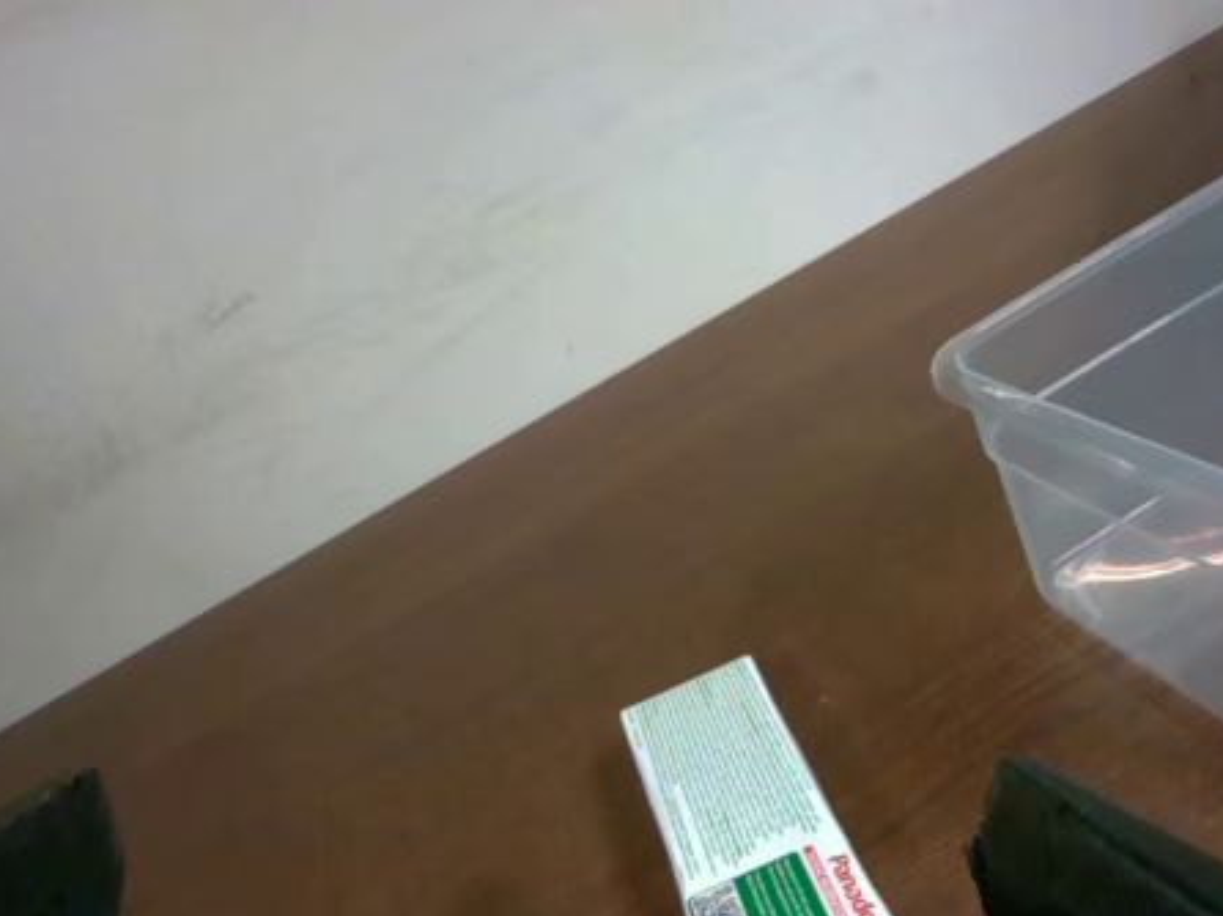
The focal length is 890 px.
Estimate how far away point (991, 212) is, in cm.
57.8
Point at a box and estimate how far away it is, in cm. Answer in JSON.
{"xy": [782, 903], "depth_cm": 23.3}
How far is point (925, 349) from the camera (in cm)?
48.1
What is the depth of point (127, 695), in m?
0.587
